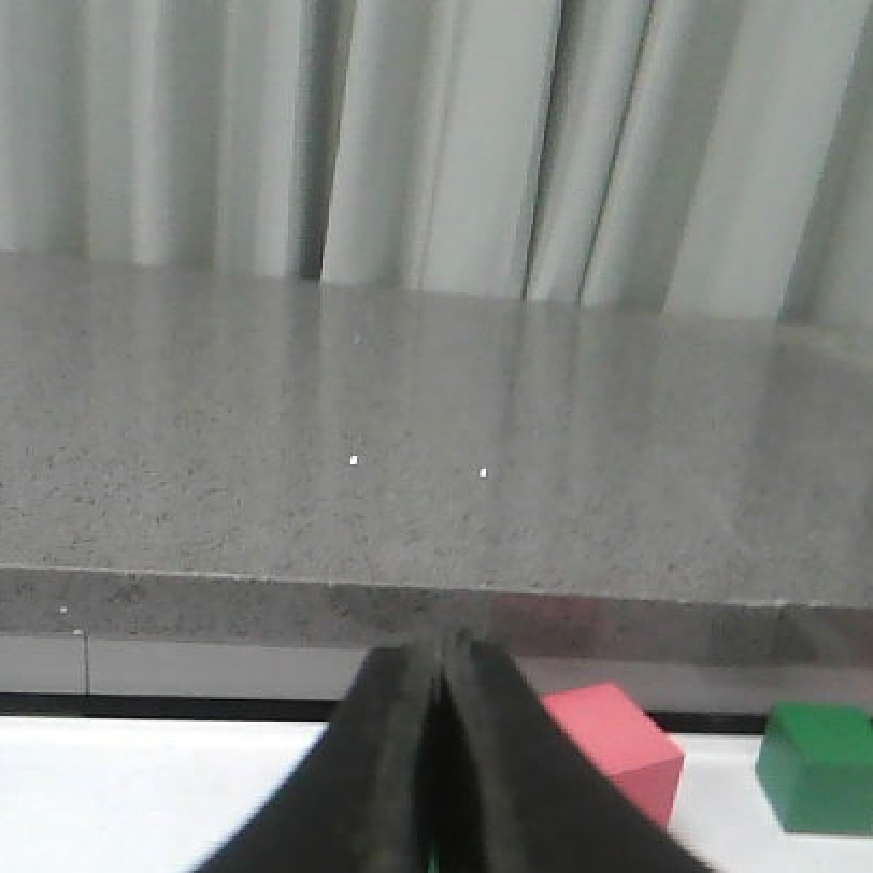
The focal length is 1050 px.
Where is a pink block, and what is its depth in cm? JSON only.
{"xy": [613, 732], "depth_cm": 52.0}
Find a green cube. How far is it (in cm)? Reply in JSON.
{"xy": [824, 768], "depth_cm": 52.9}
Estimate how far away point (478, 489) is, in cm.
67.7
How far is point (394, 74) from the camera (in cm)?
107.2
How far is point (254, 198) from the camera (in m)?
1.112
